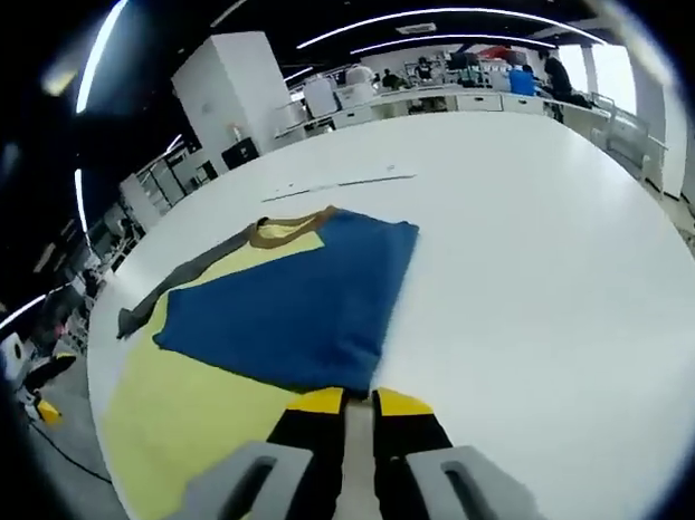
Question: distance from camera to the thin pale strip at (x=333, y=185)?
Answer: 369 millimeters

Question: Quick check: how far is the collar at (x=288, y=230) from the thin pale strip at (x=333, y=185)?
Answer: 126 millimeters

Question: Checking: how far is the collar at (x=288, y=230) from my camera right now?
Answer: 289 millimeters

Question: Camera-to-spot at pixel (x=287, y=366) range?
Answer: 141 millimeters

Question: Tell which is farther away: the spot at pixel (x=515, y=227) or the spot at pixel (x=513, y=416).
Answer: The spot at pixel (x=515, y=227)

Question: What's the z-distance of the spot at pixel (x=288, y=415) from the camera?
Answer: 75 millimeters

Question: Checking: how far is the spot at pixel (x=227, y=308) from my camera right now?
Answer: 206 millimeters

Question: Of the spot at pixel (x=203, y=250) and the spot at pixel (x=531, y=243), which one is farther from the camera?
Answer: The spot at pixel (x=203, y=250)

